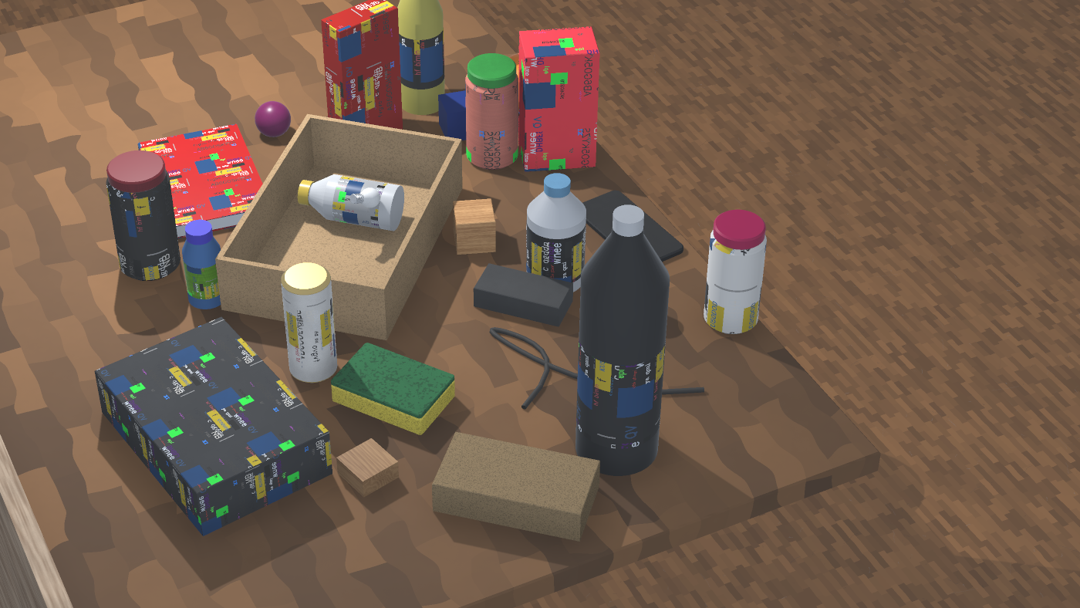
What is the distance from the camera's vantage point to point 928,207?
11.578 ft

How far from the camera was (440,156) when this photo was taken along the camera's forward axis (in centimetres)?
238.3

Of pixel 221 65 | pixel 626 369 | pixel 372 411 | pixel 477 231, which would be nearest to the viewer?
pixel 626 369

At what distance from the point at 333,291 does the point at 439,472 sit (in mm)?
296

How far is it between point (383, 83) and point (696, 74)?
59.58 inches

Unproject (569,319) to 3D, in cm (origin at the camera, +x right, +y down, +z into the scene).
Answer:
(3.4, 1.7, 222.4)

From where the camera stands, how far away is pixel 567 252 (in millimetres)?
2217

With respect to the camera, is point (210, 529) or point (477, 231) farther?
point (477, 231)

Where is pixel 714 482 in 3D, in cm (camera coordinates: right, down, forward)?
(18.3, 18.7, 202.4)

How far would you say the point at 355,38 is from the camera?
2372mm

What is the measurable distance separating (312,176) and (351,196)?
0.533 ft

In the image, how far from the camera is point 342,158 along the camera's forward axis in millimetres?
2425

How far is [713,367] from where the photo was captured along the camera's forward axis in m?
2.162

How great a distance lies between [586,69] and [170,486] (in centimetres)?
74.3

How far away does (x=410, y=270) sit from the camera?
2.237m

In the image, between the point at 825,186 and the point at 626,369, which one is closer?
the point at 626,369

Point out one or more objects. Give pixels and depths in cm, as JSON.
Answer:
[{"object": "bottle", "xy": [622, 349], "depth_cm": 191.6}, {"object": "box", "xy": [214, 424], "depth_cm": 199.2}]

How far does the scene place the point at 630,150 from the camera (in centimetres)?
365.6
